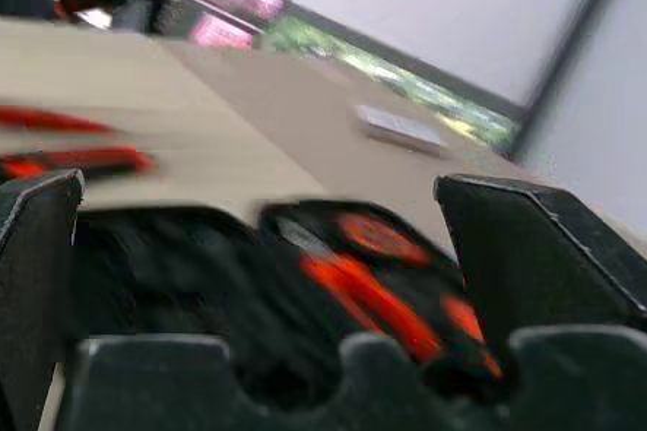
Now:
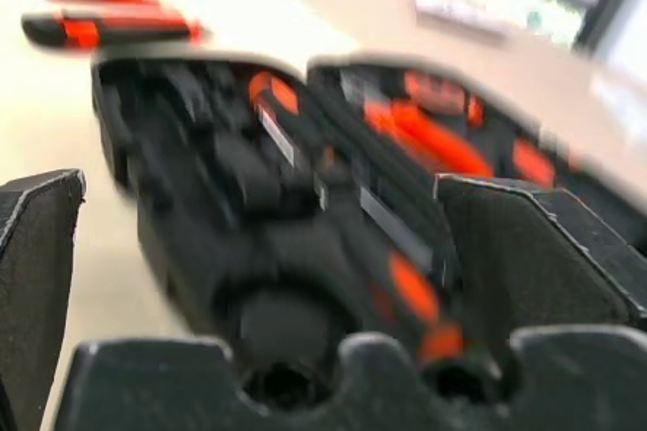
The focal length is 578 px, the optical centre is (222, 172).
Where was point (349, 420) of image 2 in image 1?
on the gripper
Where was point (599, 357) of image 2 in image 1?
on the gripper
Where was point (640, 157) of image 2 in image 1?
hidden
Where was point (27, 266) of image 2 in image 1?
on the gripper
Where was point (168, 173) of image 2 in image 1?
hidden
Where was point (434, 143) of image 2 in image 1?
[375, 299]
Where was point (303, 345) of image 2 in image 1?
out of view
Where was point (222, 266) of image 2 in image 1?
out of view
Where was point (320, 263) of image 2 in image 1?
out of view
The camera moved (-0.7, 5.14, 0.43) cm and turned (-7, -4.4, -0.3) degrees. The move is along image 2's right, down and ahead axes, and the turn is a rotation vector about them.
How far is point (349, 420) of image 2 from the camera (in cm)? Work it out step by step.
In image 1: it moves with the camera, so can't triangulate
Depth by eye ≈ 4.5 cm
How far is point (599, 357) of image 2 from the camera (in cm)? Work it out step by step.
In image 1: it moves with the camera, so can't triangulate
Depth by eye ≈ 4.9 cm
